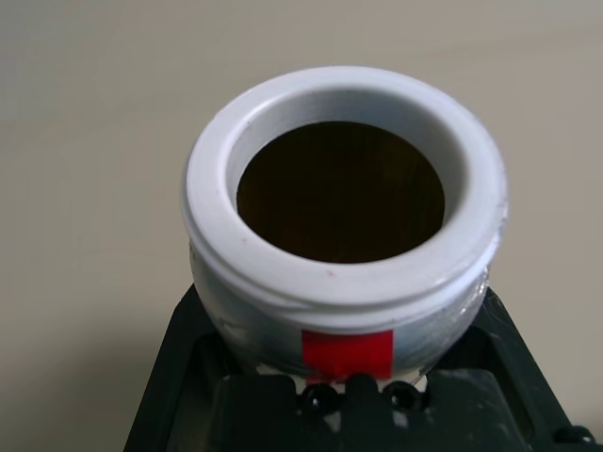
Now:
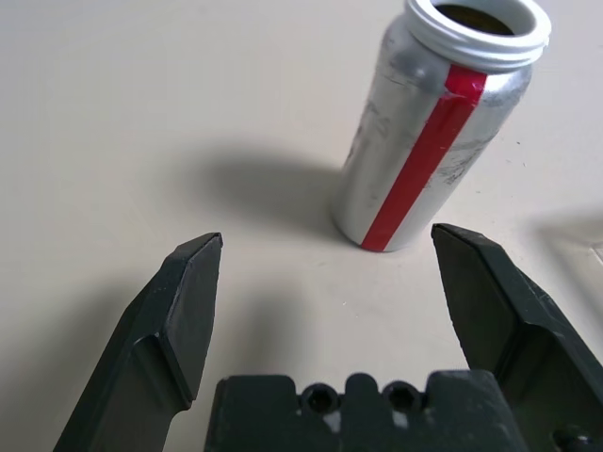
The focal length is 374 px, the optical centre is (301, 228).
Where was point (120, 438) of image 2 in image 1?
on the gripper
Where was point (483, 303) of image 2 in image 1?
on the gripper
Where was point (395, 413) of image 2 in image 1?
on the gripper
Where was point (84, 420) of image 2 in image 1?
on the gripper
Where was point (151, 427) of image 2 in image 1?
on the gripper
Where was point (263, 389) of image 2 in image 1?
on the gripper
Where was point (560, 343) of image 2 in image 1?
on the gripper
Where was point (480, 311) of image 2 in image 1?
on the gripper
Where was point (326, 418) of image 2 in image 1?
on the gripper
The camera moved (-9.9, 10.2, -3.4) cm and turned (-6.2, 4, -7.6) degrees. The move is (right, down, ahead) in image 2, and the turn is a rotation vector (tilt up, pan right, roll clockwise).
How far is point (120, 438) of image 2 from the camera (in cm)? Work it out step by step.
In image 1: it moves with the camera, so can't triangulate
Depth: about 6.9 cm
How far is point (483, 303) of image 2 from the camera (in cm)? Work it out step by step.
In image 1: it moves with the camera, so can't triangulate
Depth: about 9.3 cm
